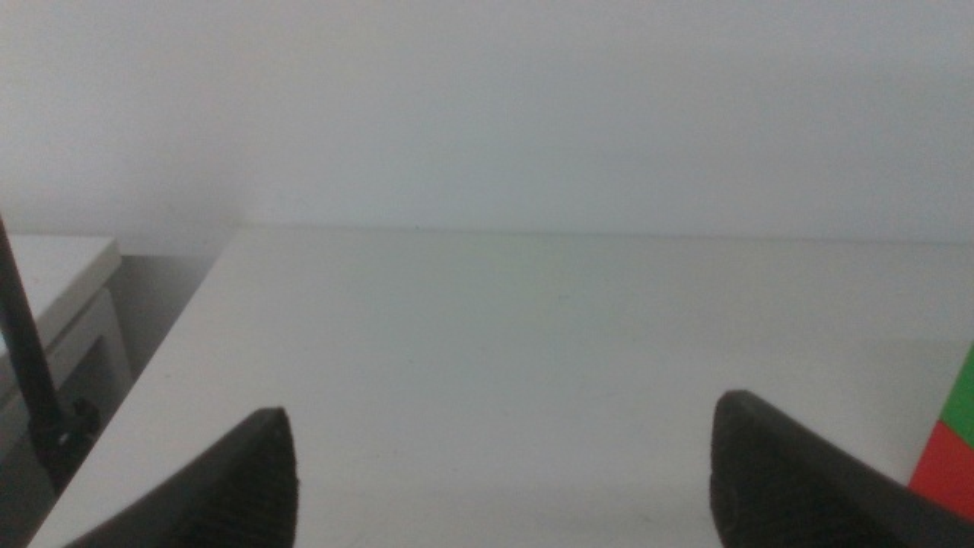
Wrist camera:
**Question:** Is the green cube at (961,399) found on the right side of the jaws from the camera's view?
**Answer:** yes

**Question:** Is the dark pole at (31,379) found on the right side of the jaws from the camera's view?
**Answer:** no

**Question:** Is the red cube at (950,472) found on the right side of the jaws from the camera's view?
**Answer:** yes

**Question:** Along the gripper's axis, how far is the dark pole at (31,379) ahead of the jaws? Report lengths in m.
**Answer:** 0.260 m along the approach axis.

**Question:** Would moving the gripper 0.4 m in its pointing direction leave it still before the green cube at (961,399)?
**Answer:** no

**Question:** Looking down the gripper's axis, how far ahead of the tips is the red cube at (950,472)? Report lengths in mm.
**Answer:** About 189 mm.

